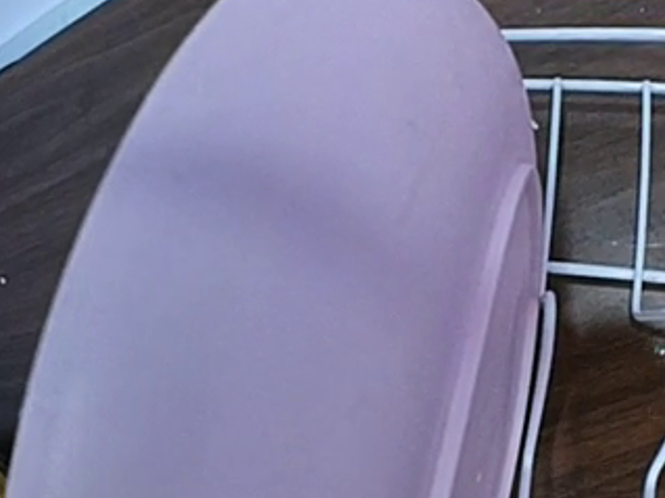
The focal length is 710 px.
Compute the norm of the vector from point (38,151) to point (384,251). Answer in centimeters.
About 34.1 cm
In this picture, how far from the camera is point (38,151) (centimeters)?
About 36.1 cm
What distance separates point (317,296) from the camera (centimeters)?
About 6.2 cm
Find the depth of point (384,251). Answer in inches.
About 2.7 in
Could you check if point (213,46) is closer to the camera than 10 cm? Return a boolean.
True
